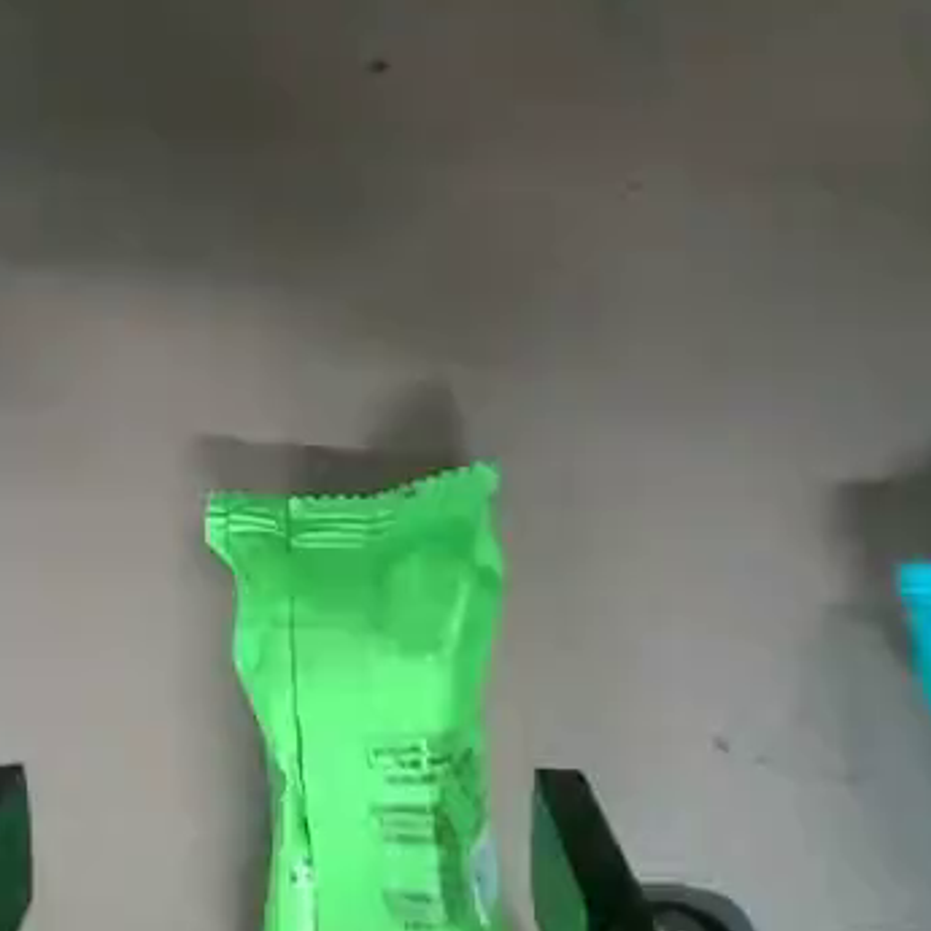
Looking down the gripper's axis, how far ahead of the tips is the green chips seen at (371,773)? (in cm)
Approx. 2.4cm.
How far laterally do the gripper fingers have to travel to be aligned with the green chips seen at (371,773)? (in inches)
That's 0.5in right.
